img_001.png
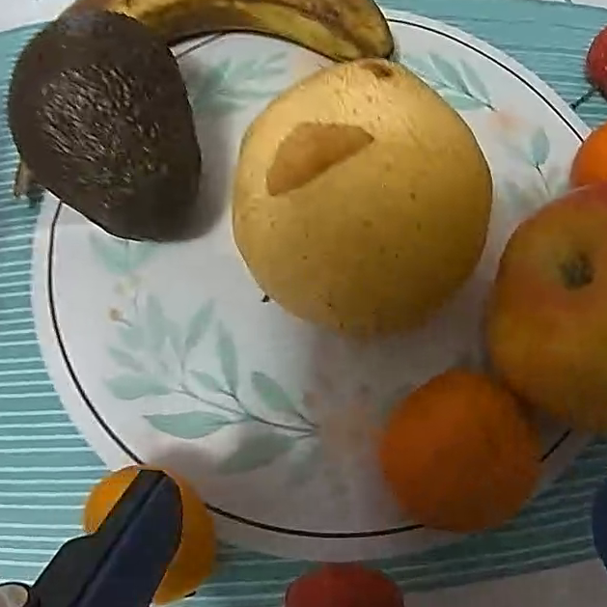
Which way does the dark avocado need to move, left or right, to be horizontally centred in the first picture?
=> Right.
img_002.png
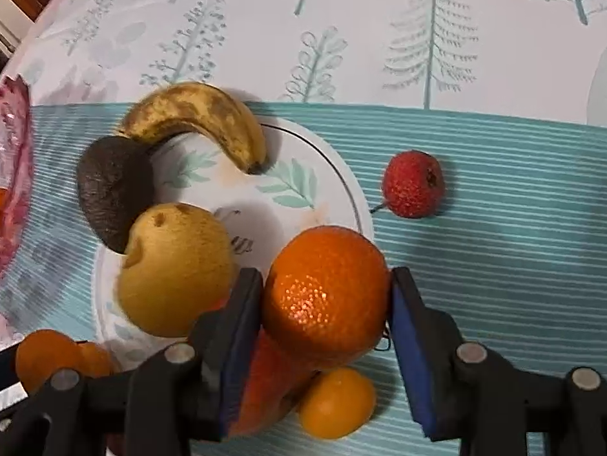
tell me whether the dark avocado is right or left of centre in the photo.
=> Left.
